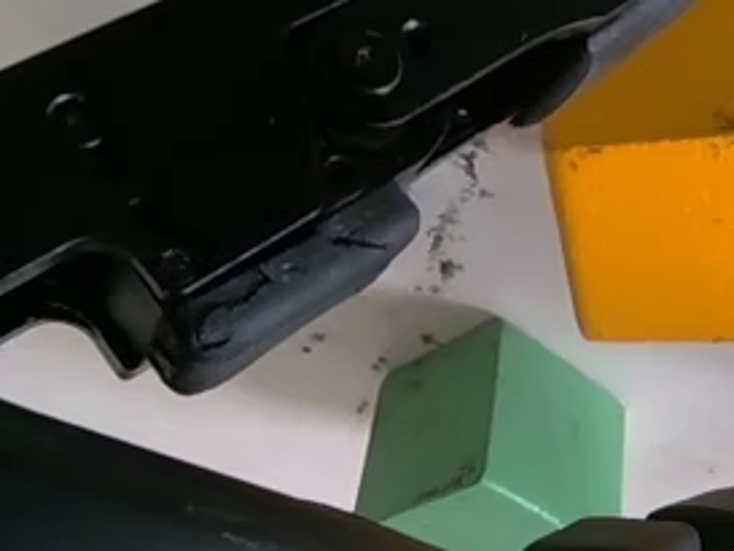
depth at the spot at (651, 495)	0.317 m
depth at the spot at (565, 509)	0.246 m
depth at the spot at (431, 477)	0.249 m
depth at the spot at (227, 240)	0.088 m
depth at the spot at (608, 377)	0.274 m
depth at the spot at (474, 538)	0.254 m
